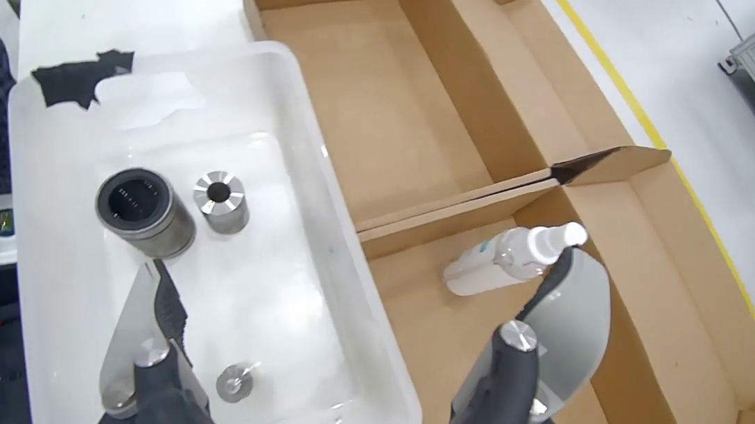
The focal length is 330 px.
To pick up the small plastic bottle, how wide is it across (millimeters)? Leave out the unit. 38
How wide should I open the fingers to get around the dark cylindrical bearing near <137, 204> (millimeters)? Leave out the unit. 48
Could you estimate how far the dark cylindrical bearing near <137, 204> is from the camera (millimeters)? Leave out the unit. 257
how long the dark cylindrical bearing near <137, 204> is (millimeters)? Leave out the unit. 75
